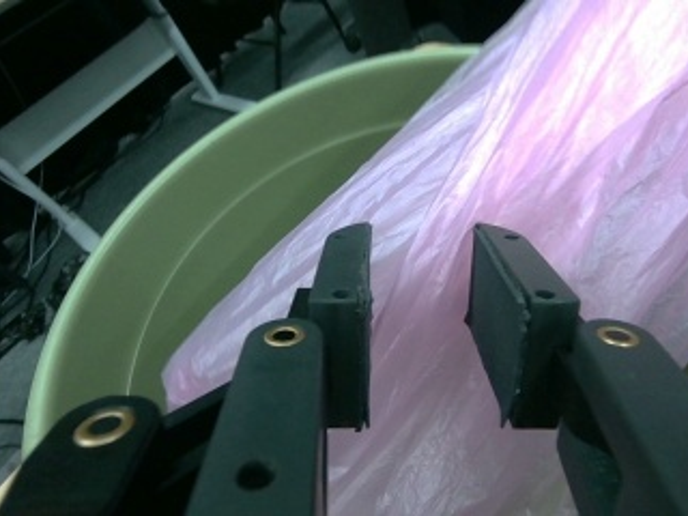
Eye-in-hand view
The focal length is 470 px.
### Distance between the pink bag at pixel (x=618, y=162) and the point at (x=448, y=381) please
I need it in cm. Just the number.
7.6

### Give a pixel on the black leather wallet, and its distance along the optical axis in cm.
black leather wallet not found

